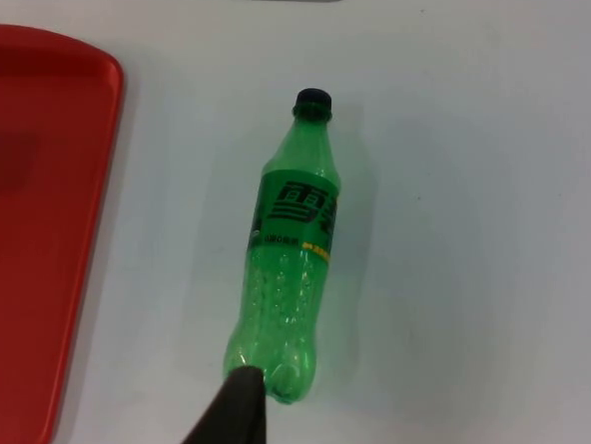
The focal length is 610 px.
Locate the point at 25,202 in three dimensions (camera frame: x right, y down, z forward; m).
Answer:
(-0.224, -0.016, 0.508)

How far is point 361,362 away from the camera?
439 millimetres

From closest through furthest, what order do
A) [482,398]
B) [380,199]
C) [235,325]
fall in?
1. [482,398]
2. [235,325]
3. [380,199]

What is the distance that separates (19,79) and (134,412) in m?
0.322

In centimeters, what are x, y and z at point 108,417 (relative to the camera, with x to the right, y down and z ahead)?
(-13.4, 14.0, 43.5)

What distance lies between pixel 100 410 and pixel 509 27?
1.534ft

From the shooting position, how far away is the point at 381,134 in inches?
20.36

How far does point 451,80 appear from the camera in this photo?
0.535 m

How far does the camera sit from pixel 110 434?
16.91 inches

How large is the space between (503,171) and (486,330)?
13.3cm

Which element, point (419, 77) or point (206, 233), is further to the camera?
point (419, 77)

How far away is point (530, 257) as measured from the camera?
0.464 metres

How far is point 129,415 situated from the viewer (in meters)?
0.434

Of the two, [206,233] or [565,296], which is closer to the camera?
[565,296]

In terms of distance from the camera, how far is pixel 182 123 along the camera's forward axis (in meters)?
0.535

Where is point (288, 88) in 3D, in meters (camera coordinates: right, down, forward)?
(-0.007, -0.118, 0.542)

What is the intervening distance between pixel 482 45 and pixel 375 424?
340mm

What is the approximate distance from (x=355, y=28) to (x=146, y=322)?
1.054 ft

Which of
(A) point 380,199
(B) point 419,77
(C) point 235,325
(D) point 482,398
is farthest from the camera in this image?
(B) point 419,77

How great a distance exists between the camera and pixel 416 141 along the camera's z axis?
1.680 ft

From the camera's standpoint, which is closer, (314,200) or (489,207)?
(314,200)

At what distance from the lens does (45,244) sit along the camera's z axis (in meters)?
0.491

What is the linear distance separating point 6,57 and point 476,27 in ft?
1.378
